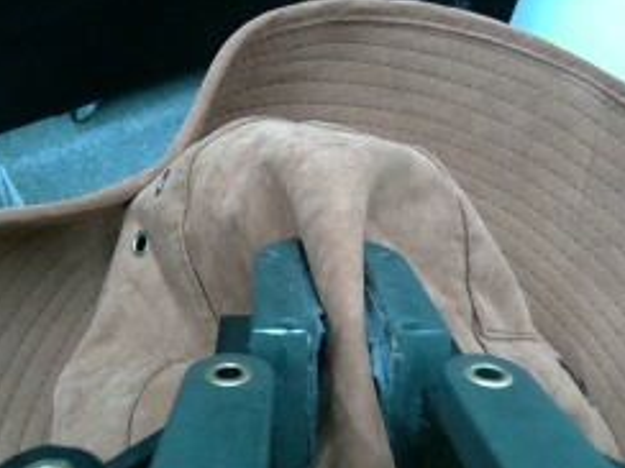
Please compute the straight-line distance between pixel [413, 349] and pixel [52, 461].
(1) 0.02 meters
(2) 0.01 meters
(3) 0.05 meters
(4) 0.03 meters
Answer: 3
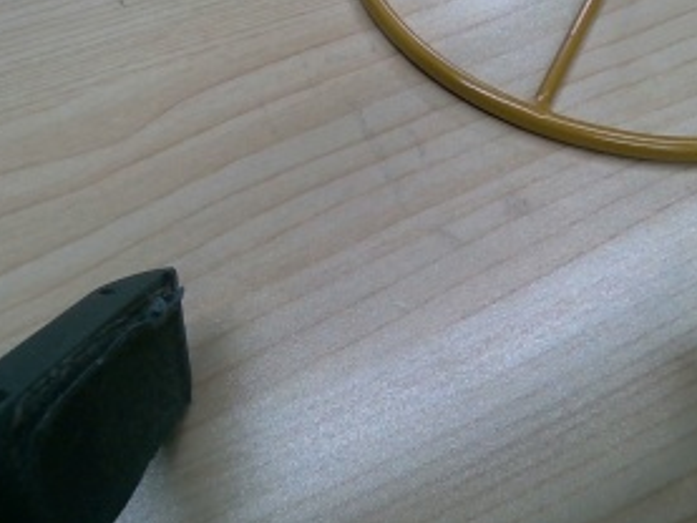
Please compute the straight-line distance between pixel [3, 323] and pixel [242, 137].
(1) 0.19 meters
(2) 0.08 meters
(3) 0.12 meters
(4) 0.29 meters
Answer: 2
